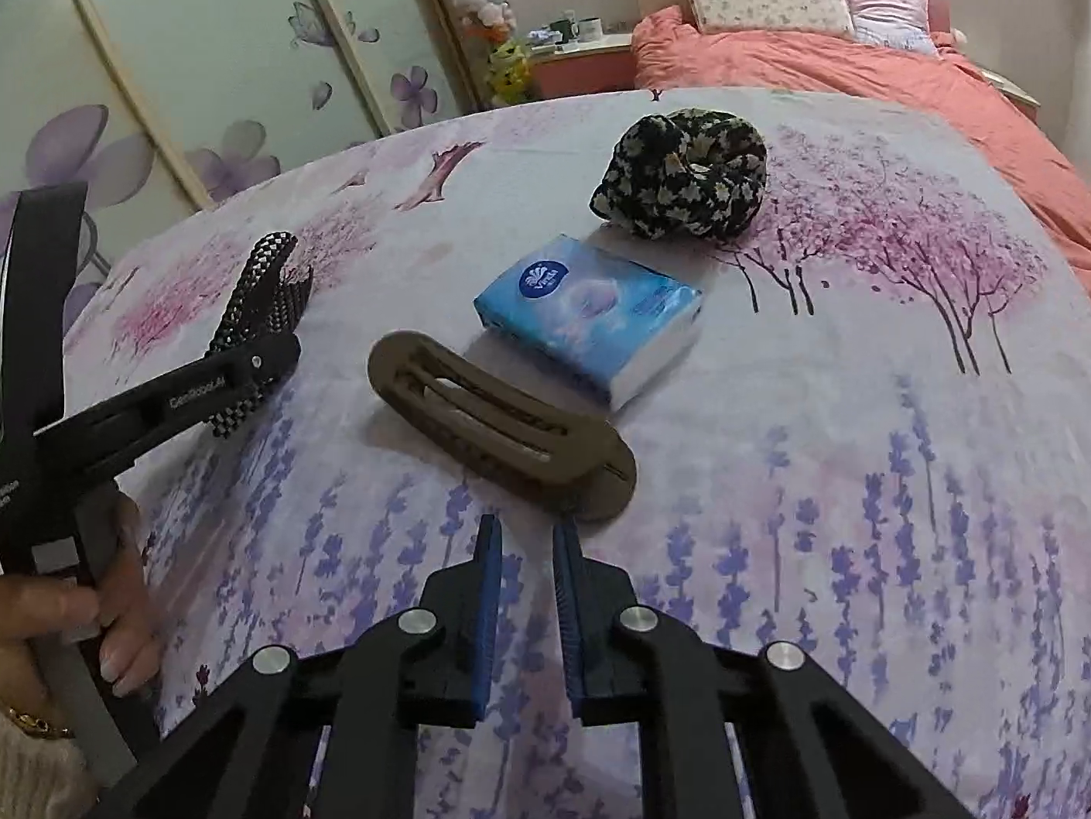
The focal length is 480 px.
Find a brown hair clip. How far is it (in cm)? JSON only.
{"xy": [500, 418], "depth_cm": 15.5}
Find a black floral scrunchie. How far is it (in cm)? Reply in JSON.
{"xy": [685, 178], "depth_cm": 16.2}
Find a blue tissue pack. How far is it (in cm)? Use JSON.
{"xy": [593, 310], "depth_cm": 16.4}
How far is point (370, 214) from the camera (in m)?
0.300
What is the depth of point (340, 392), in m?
0.201
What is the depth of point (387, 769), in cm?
4.6
